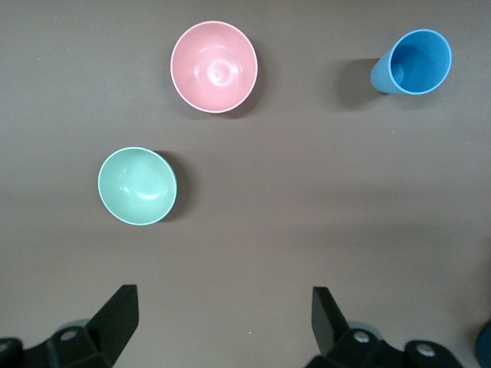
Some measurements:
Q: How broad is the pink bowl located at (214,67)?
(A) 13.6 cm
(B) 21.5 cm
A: A
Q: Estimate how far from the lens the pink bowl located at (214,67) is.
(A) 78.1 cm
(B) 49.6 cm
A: B
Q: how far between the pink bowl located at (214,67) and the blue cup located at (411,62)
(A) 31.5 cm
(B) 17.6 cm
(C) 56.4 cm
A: A
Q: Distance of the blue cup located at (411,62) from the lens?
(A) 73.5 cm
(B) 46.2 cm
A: B
